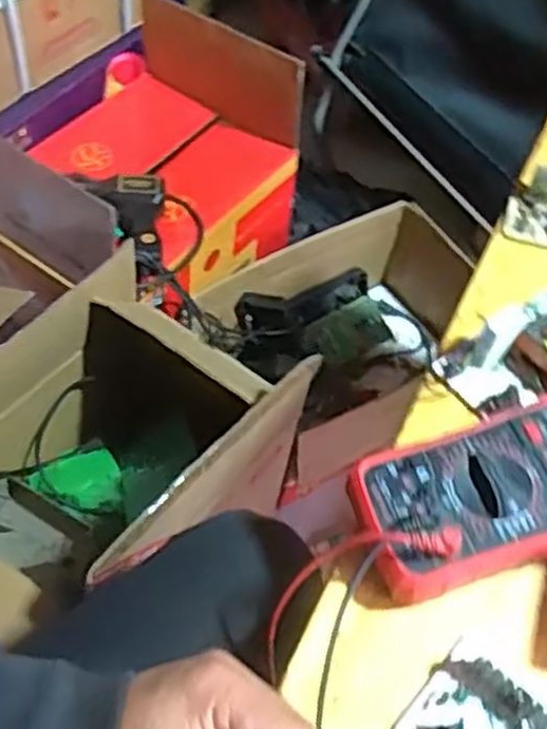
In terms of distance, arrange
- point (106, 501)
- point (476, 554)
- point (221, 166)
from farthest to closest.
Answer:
point (221, 166)
point (106, 501)
point (476, 554)

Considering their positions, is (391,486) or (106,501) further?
(106,501)

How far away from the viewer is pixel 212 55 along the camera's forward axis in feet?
3.53

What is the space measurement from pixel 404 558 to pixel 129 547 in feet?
0.94

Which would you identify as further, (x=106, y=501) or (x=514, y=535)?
(x=106, y=501)

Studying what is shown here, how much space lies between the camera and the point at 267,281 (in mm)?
1122

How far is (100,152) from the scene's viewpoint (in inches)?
42.73

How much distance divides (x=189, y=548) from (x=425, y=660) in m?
0.20

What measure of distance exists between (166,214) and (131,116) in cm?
19.5

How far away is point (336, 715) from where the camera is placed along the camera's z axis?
438mm

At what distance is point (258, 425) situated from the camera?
758 mm

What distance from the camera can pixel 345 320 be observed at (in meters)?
1.21

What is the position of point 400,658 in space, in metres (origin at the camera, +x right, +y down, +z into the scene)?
(0.071, 0.165, 0.458)

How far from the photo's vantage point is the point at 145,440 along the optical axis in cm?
99.2

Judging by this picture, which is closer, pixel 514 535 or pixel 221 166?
pixel 514 535

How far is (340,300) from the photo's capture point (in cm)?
122.4

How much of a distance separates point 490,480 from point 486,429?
0.118ft

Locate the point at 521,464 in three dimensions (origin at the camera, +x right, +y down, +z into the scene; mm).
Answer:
(145, 59, 484)

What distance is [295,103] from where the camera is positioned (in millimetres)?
1066

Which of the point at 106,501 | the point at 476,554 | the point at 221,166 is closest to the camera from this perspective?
the point at 476,554

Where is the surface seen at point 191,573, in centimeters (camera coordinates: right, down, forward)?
(-5.8, 14.5, 56.1)

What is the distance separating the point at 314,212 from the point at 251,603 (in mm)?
942

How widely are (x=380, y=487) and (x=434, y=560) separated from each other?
0.05 meters
